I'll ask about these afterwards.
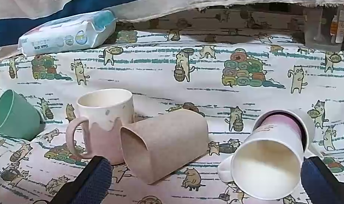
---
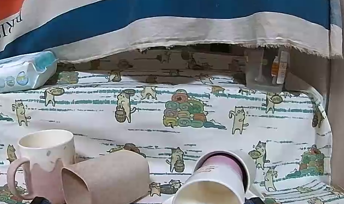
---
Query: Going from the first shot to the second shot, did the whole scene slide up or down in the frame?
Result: Down
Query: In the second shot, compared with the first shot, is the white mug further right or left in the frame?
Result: Left
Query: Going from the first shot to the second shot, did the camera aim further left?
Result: No
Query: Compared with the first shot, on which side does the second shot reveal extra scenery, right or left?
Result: Right
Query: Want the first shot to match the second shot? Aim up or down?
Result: Up
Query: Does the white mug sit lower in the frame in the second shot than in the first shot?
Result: Yes
